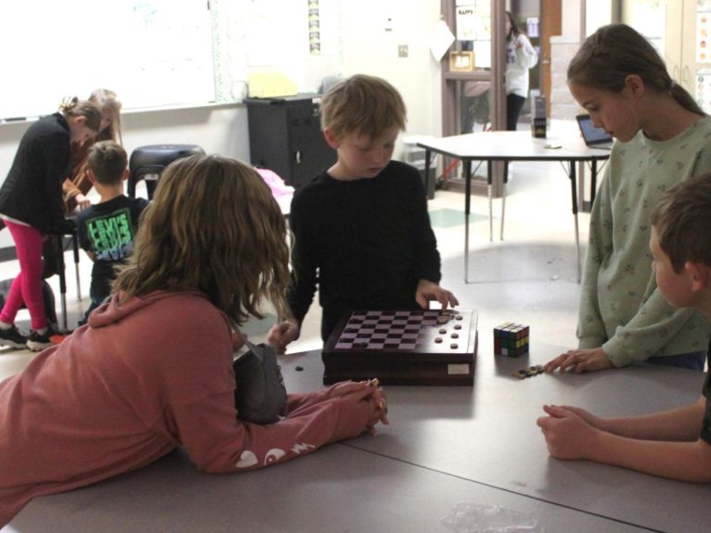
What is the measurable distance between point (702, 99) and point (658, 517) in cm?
548

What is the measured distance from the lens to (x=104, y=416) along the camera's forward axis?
138 centimetres

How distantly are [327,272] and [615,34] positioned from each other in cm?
85

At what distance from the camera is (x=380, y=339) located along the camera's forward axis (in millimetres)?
1773

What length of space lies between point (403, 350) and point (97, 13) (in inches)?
195

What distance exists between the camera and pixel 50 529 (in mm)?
1314

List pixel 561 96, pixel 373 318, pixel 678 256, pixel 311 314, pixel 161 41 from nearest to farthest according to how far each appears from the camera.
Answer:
1. pixel 678 256
2. pixel 373 318
3. pixel 311 314
4. pixel 161 41
5. pixel 561 96

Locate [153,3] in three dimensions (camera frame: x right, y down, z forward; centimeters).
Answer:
(-134, -175, 621)

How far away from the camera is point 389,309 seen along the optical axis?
2030mm

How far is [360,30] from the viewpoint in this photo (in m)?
7.37

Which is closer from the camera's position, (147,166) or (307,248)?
(307,248)

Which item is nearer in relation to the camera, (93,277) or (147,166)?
(93,277)

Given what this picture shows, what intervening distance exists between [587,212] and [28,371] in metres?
5.70

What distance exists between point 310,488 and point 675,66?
18.3ft

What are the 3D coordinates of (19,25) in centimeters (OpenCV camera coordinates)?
(-204, -146, 576)

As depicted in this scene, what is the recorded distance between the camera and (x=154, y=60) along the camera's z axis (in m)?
6.31

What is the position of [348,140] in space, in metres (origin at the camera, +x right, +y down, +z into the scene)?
(-0.02, -0.28, 2.08)

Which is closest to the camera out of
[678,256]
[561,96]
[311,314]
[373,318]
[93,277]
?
[678,256]

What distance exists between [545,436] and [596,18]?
561 cm

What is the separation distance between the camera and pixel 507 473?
138 centimetres

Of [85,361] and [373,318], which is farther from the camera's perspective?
[373,318]

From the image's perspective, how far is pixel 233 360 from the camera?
1442 mm

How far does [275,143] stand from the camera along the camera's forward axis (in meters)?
6.72
